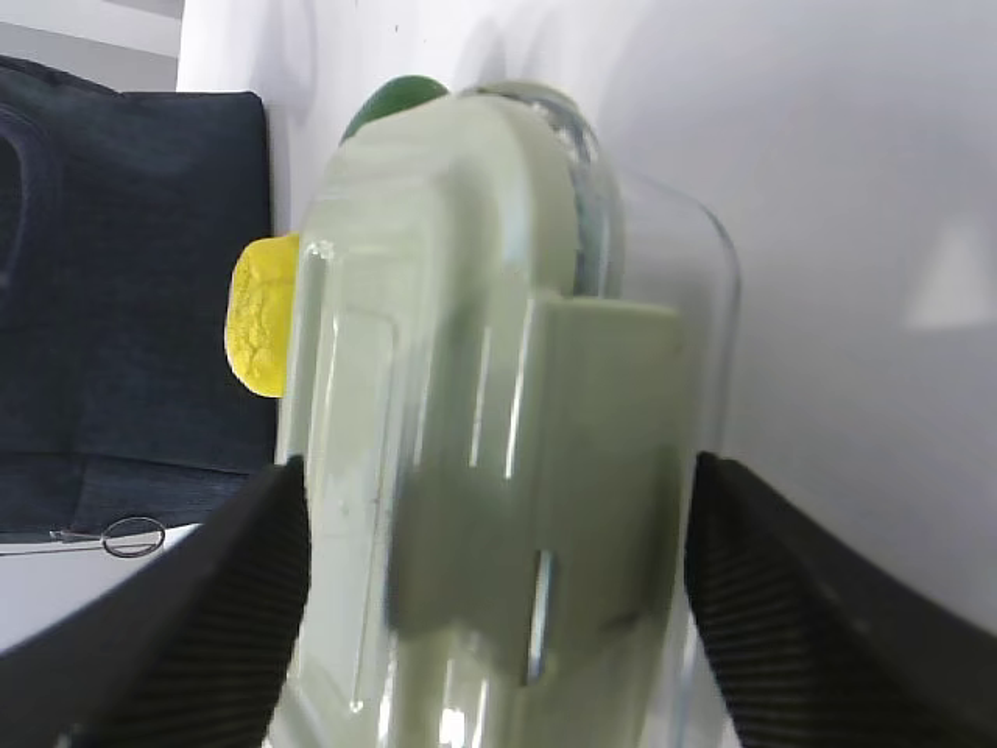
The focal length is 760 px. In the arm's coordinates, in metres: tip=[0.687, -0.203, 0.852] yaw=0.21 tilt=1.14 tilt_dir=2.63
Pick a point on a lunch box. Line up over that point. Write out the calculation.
Lunch box: pixel (499, 423)
Where the gripper would land: (494, 506)
Error right in the picture ~ 0.013 m
Error up in the picture ~ 0.012 m
Picture right, in the arm's axes = (cos(yaw), sin(yaw)) = (cos(0.21), sin(0.21)) = (0.978, 0.208)
Picture up, in the arm's axes = (-sin(yaw), cos(yaw)) = (-0.208, 0.978)
Move = error right * picture right + error up * picture up = 0.013 * (0.978, 0.208) + 0.012 * (-0.208, 0.978) = (0.010, 0.014) m
Target = tip + move = (0.687, -0.203) + (0.010, 0.014) = (0.697, -0.189) m
Distance to move = sqrt(0.010**2 + 0.014**2) = 0.017 m
Lined up to begin with (within 0.02 m)? 0.017 < 0.02, so yes
